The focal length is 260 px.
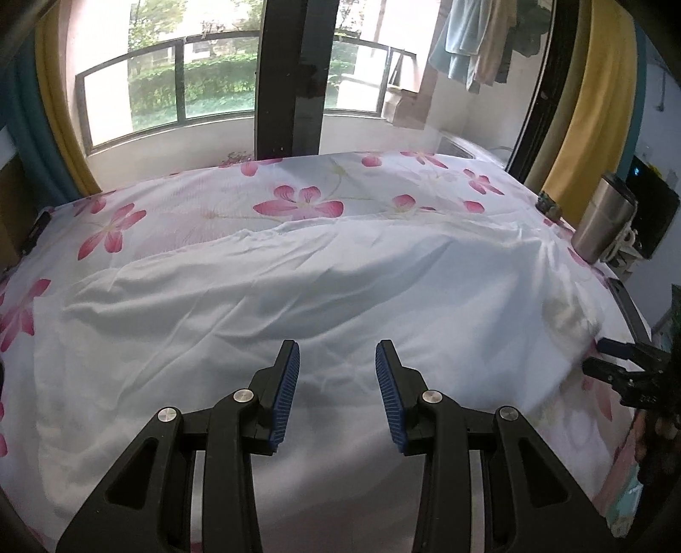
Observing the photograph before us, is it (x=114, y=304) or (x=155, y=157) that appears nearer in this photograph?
(x=114, y=304)

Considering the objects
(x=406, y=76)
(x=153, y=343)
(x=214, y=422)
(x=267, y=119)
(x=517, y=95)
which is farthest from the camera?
(x=406, y=76)

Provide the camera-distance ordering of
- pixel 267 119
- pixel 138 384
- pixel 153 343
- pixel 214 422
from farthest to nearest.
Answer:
pixel 267 119
pixel 153 343
pixel 138 384
pixel 214 422

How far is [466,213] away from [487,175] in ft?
0.74

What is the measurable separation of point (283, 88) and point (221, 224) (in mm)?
263

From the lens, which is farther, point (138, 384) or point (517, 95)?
point (517, 95)

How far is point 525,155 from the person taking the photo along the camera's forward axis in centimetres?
60.1

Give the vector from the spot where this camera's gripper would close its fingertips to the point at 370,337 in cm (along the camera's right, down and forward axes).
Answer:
(2.0, -0.1, 1.8)

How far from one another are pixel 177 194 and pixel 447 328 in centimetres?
33.6

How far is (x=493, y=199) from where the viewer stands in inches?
15.01

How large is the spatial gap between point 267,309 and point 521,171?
0.87 meters

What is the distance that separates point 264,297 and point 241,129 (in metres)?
1.64

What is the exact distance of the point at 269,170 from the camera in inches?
13.75

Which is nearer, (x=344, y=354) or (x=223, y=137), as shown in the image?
(x=344, y=354)

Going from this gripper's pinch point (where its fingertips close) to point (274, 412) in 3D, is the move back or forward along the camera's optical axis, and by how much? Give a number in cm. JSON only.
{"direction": "back", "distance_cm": 5.9}

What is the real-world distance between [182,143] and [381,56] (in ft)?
4.98

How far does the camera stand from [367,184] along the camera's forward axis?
0.35 m

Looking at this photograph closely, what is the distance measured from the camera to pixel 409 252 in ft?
0.62

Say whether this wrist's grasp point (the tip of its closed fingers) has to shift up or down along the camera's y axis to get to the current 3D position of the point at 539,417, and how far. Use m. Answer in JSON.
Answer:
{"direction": "down", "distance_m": 0.074}

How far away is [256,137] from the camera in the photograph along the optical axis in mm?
383

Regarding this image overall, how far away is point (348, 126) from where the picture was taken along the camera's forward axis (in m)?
1.63

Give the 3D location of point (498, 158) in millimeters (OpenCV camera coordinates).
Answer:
(1182, -879, 1516)

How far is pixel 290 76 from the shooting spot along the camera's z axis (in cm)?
32.1

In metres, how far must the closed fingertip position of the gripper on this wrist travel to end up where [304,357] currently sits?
0.02

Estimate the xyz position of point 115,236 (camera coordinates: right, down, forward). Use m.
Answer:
(-0.250, -0.048, 0.216)

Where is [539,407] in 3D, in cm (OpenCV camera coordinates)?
(16.3, 10.3, 14.6)

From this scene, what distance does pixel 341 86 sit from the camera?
1517 millimetres
